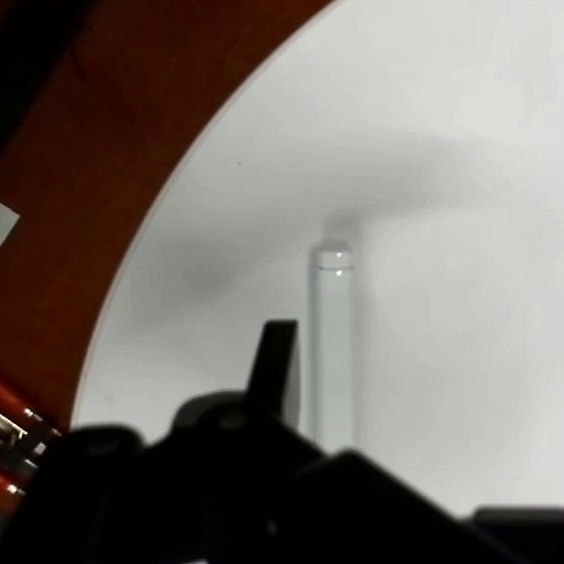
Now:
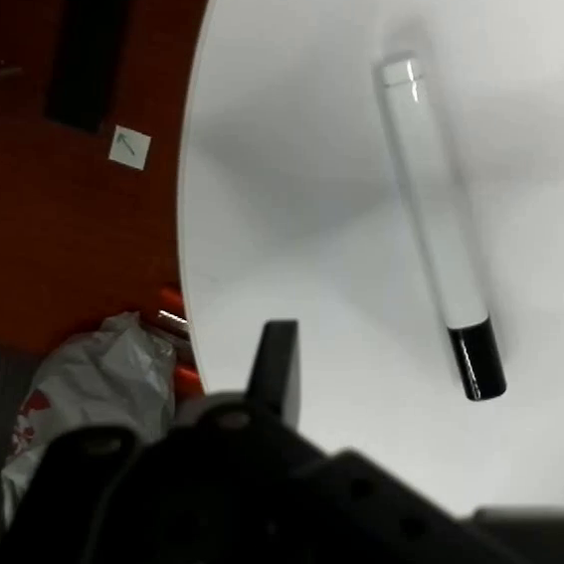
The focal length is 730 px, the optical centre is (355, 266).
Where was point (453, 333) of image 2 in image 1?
hidden
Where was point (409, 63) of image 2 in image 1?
[341, 254]
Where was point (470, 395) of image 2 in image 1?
hidden
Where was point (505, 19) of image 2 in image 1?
[424, 237]
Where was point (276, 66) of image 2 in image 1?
[227, 225]
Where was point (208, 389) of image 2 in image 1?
hidden
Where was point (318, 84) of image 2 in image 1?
[260, 248]
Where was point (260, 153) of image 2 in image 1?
[191, 294]
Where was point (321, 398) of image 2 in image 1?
hidden
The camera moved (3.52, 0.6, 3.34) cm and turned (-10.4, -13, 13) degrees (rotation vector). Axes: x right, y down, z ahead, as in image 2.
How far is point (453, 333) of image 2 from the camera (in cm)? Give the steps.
Same point in image 1: hidden, so can't triangulate
Depth by eye ~ 28.2 cm
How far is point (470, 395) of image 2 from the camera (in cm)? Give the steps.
Same point in image 1: hidden, so can't triangulate
Depth by eye ~ 29.2 cm
